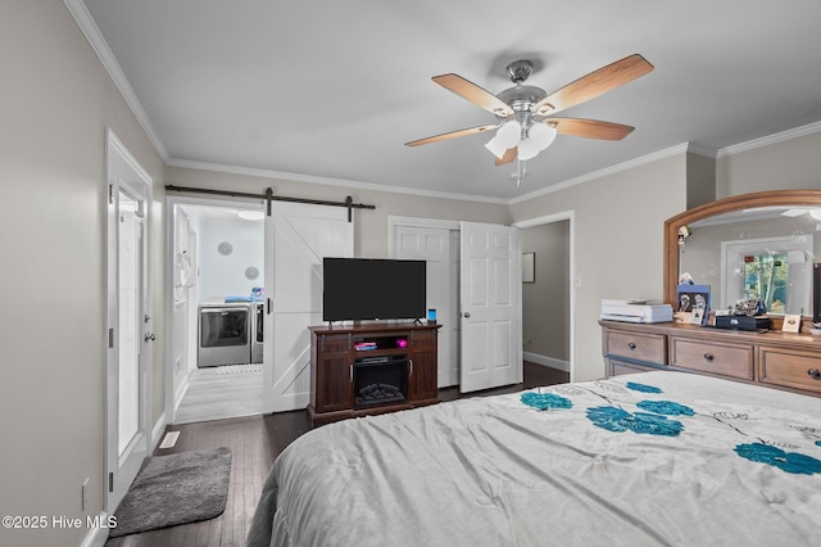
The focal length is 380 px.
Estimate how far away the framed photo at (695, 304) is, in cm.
309.6
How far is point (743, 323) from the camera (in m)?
2.637
